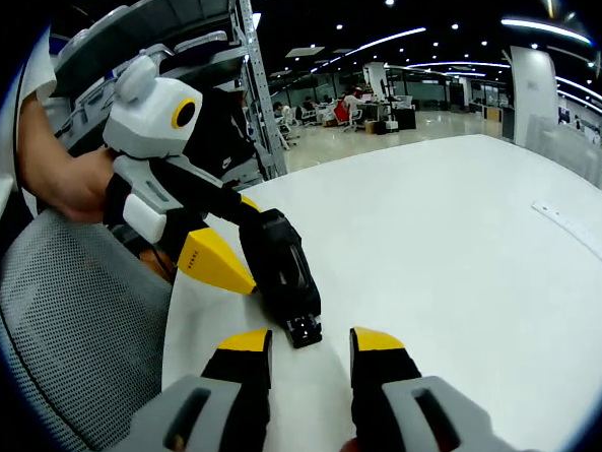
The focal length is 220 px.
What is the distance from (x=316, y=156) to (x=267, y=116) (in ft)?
7.990

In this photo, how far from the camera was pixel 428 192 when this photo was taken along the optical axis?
12.35 inches

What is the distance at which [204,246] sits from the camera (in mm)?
111

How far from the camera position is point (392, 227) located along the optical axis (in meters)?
0.263

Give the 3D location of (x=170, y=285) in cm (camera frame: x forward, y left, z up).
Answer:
(26.2, 19.1, -8.6)

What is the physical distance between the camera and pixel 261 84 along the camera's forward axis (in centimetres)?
76.3

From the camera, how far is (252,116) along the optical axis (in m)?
1.286

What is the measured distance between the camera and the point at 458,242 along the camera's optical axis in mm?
206

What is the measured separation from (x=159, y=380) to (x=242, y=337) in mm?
175

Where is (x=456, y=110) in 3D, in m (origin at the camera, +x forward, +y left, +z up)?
(4.381, -4.492, 3.450)

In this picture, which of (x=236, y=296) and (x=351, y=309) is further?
(x=236, y=296)

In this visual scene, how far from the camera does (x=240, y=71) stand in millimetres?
994

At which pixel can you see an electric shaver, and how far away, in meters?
(283, 267), 0.162 meters

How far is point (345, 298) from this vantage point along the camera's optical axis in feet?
0.621

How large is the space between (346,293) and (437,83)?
6.920 m

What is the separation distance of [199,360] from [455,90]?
7302 mm

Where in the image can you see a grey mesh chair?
(76, 324)

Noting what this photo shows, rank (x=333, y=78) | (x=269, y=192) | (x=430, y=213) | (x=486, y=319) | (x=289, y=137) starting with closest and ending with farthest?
(x=486, y=319) → (x=430, y=213) → (x=269, y=192) → (x=289, y=137) → (x=333, y=78)
